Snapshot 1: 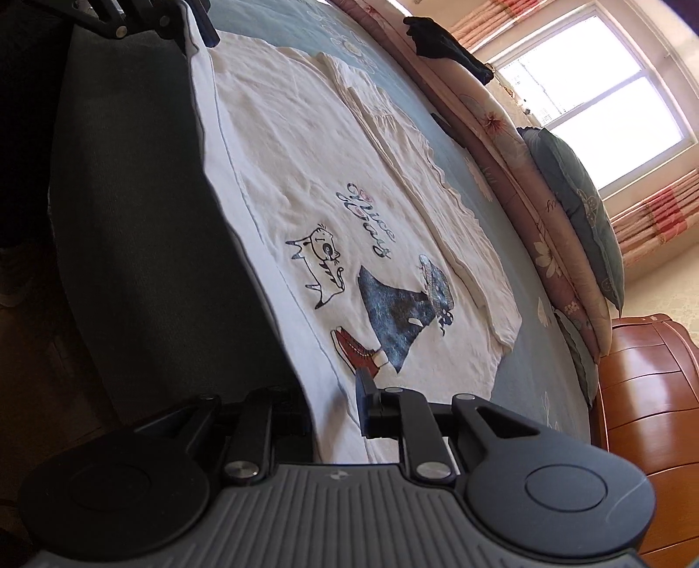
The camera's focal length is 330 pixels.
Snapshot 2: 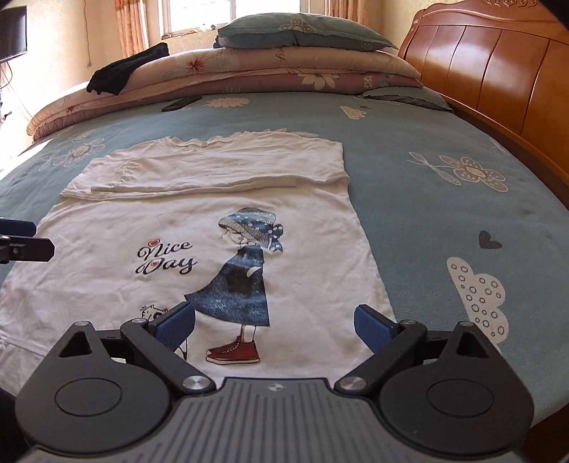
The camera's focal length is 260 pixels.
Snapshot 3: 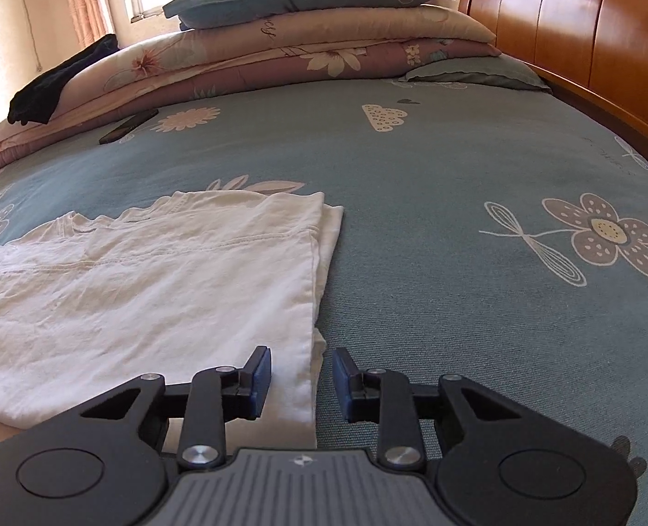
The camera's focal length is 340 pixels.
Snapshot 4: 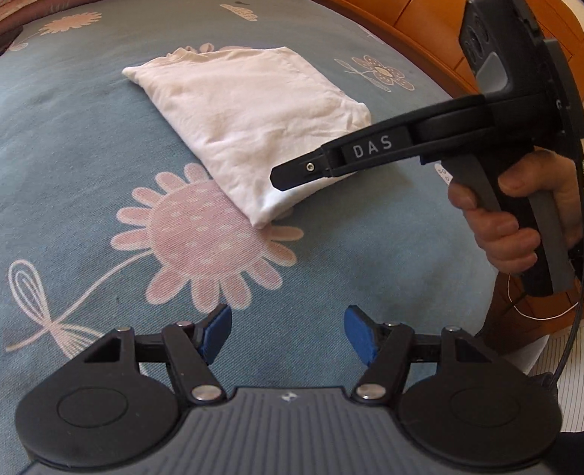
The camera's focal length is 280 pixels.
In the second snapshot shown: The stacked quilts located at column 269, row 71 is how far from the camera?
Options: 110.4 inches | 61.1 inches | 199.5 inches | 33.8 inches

33.8 inches

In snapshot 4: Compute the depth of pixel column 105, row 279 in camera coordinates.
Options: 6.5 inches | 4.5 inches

6.5 inches

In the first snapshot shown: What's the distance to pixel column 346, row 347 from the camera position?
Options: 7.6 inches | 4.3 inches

7.6 inches

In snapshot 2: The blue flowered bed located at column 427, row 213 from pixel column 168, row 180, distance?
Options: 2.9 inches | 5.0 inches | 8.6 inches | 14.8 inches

14.8 inches

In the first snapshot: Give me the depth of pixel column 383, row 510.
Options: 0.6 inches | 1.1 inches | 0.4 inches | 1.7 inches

1.7 inches

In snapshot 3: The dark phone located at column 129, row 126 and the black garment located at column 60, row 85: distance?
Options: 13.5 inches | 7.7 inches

13.5 inches

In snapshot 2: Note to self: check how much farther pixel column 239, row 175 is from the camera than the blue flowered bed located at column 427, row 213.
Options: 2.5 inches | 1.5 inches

2.5 inches

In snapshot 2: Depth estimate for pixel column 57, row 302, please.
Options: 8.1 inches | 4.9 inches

8.1 inches

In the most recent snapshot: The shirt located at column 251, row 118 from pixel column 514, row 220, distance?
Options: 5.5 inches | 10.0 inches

10.0 inches

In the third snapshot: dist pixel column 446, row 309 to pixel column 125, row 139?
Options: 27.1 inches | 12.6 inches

27.1 inches

